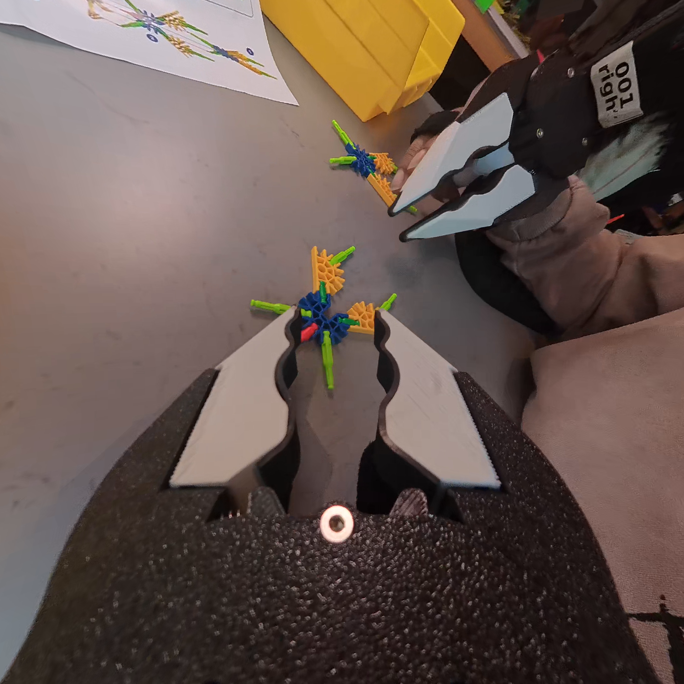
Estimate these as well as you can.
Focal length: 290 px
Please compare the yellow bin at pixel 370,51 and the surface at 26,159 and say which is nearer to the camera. The closer one is the surface at 26,159.
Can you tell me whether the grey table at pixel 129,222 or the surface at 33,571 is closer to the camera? The surface at 33,571 is closer to the camera.
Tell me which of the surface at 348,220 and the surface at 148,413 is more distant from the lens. The surface at 348,220.
